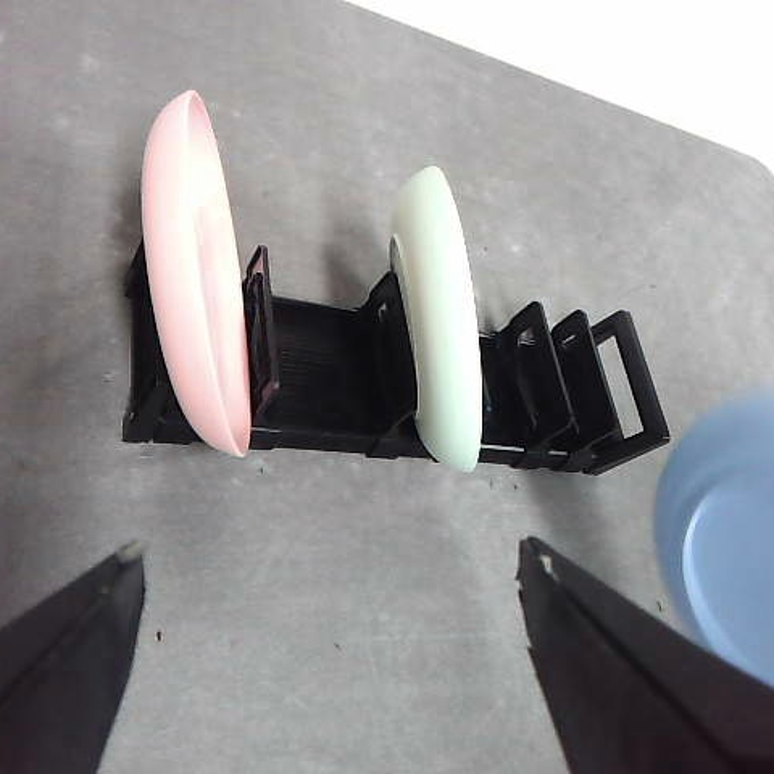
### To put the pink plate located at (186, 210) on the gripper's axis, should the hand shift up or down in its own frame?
up

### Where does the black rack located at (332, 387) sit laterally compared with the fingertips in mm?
1 millimeter to the left

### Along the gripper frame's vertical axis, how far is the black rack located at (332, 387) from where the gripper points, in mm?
114 millimeters down

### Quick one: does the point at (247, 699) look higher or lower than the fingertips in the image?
lower

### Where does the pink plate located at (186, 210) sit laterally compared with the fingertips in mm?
66 millimeters to the left

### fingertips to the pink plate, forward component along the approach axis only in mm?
225 millimeters

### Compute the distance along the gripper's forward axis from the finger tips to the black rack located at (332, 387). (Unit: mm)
390 millimeters

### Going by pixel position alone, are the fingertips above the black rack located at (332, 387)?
no

